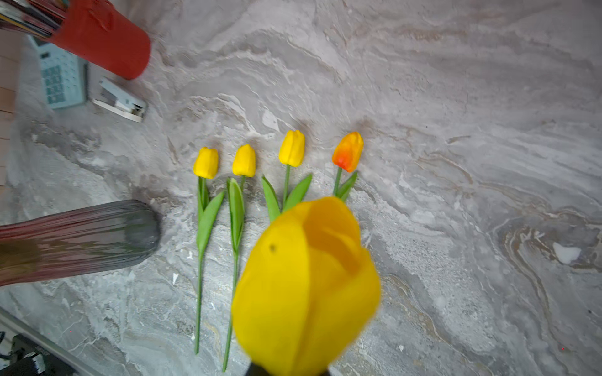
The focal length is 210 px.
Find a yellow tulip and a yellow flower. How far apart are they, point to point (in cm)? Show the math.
Yellow tulip: pixel (243, 166), depth ≈ 29.4 cm
Yellow flower: pixel (293, 144), depth ≈ 27.2 cm
Gap across the image ≈ 7.4 cm
Depth gap = 29.4 - 27.2 = 2.2 cm
Straight-line distance = √(gap across the image² + depth gap²) = √(7.4² + 2.2²) = 7.7 cm
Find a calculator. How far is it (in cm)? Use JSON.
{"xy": [63, 68], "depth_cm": 43.5}
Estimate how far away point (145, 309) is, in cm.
37.7
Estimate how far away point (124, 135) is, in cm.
40.5
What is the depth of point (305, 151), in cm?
29.8
